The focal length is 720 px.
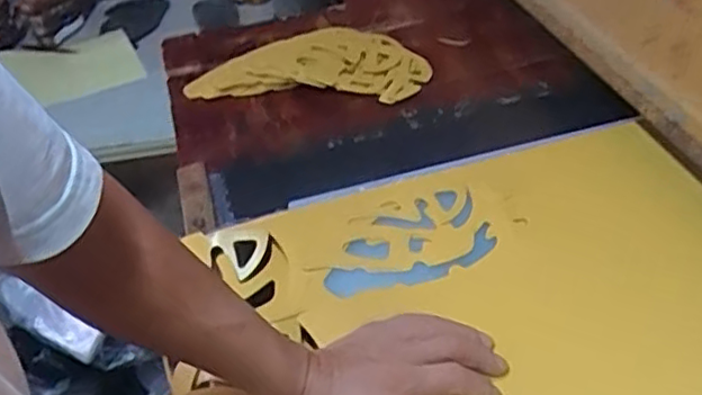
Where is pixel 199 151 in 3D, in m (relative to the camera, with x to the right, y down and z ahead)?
(-0.192, -0.059, 0.907)

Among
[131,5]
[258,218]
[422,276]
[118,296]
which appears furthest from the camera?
[131,5]

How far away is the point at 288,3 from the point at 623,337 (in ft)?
3.033

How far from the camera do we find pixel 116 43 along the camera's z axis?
54.96 inches

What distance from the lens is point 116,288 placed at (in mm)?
466

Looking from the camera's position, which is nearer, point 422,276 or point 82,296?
point 82,296

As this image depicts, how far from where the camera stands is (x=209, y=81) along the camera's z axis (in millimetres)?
1013

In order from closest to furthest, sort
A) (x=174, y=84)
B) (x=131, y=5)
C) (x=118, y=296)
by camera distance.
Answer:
1. (x=118, y=296)
2. (x=174, y=84)
3. (x=131, y=5)

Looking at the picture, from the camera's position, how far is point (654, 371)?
610 mm

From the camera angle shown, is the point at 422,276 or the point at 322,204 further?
the point at 322,204

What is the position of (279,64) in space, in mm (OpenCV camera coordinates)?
(-100, -186, 1000)

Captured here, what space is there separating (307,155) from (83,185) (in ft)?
1.654

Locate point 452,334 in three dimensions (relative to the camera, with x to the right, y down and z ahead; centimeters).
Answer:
(8.1, 11.0, 57.4)

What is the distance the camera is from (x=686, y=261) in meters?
0.650

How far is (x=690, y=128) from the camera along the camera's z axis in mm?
718

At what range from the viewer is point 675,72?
0.770m

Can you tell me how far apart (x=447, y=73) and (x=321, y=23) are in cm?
25.4

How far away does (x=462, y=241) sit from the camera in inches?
27.13

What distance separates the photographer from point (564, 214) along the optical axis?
71.7cm

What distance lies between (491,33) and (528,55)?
5.17 inches

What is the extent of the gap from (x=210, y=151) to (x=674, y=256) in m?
0.546

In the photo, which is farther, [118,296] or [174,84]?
[174,84]

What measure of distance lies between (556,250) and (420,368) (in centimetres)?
22.9
